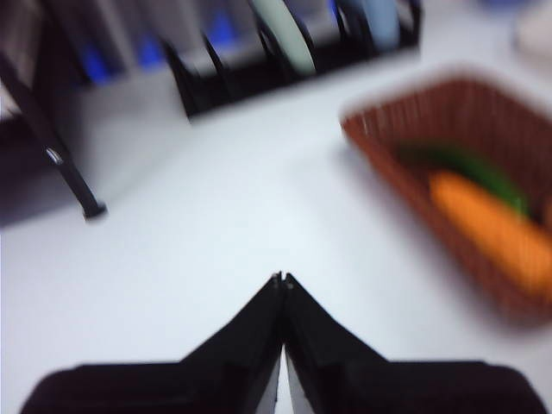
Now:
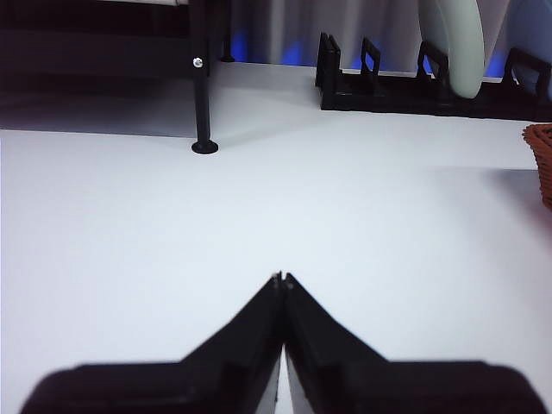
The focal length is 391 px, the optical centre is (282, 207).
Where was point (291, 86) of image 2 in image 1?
[155, 101]
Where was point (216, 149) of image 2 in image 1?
[105, 210]
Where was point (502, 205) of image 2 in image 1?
[341, 181]
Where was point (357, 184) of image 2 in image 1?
[230, 201]
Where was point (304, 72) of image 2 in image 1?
[164, 74]
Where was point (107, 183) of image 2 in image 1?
[22, 283]
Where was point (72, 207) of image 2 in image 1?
[3, 319]
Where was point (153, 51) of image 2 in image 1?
[8, 164]
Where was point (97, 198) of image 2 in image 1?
[20, 302]
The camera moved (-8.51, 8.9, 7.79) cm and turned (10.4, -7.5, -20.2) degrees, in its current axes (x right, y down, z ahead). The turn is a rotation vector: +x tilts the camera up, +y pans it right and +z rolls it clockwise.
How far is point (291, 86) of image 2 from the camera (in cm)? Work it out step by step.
Match in image 1: (155, 101)
Lens distortion: small
Without the rotation = (155, 101) rotated by (-10.4, 7.5, 20.2) degrees = (242, 149)
Parallax in y = 149 - 86 = 63 px
Pixels from centre = 149 - 207 = -58 px
Depth = (focal length * move down - pixels from centre * move ahead) / parallax = (391 * 8.9 - (-58) * 7.79) / 63 = (3479.9 - (-451.82)) / 63 = 3931.72 / 63 = 62.4 cm
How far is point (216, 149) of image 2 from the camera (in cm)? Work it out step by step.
Match in image 1: (105, 210)
Lens distortion: small
Without the rotation = (105, 210) rotated by (-10.4, 7.5, 20.2) degrees = (159, 228)
Parallax in y = 228 - 149 = 79 px
Pixels from centre = 228 - 207 = 21 px
Depth = (focal length * move down - pixels from centre * move ahead) / parallax = (391 * 8.9 - 21 * 7.79) / 79 = (3479.9 - 163.59) / 79 = 3316.31 / 79 = 42.0 cm
